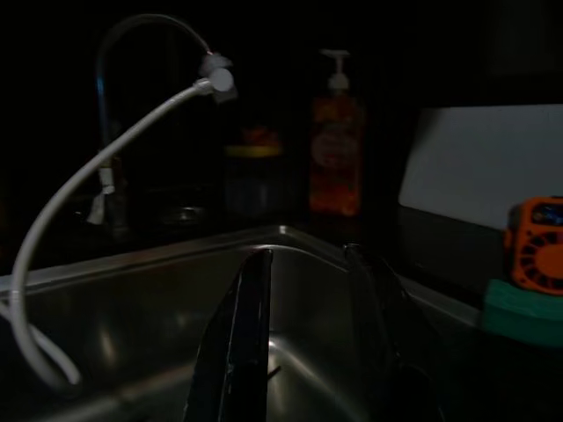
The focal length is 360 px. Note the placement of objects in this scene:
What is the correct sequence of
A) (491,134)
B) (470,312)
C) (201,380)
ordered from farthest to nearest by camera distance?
1. (491,134)
2. (470,312)
3. (201,380)

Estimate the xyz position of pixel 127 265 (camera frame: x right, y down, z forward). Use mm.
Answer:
(-221, 92, 504)

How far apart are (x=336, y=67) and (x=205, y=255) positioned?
39.0 cm

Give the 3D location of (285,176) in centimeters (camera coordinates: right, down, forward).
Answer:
(0.7, -4.9, 66.8)

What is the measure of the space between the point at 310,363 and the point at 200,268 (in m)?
0.228

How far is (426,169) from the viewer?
676 millimetres

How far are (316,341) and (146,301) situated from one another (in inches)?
10.38

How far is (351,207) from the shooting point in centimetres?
63.3

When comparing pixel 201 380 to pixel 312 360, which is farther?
pixel 312 360

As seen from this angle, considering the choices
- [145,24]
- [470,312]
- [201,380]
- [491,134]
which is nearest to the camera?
[201,380]

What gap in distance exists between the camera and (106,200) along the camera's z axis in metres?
0.504

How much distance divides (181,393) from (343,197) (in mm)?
408

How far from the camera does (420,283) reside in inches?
16.23

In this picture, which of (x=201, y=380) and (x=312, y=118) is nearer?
(x=201, y=380)

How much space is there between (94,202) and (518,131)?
0.661 meters

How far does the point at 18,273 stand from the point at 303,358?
0.408 m

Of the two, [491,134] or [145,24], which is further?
[491,134]

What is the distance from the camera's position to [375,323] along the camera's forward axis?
0.239 ft

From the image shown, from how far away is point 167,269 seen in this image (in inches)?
20.60

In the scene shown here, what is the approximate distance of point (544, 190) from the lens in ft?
1.741

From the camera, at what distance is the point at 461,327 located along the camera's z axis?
1.125 ft

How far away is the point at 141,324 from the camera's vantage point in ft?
1.683

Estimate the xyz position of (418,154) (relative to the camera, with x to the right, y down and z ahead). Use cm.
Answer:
(26.8, -9.4, 69.1)
